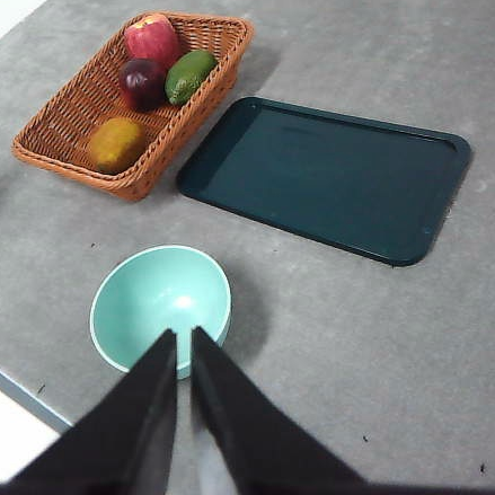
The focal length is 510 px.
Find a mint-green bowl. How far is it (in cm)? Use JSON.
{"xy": [174, 286], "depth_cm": 45.6}
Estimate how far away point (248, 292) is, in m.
0.462
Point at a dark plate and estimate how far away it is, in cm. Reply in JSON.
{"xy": [359, 185], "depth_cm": 49.9}
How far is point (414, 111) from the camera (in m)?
0.545
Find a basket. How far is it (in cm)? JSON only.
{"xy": [51, 142], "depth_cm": 62.3}
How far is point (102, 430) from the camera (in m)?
0.078
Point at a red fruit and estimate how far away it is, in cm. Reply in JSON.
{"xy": [151, 38], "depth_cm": 63.8}
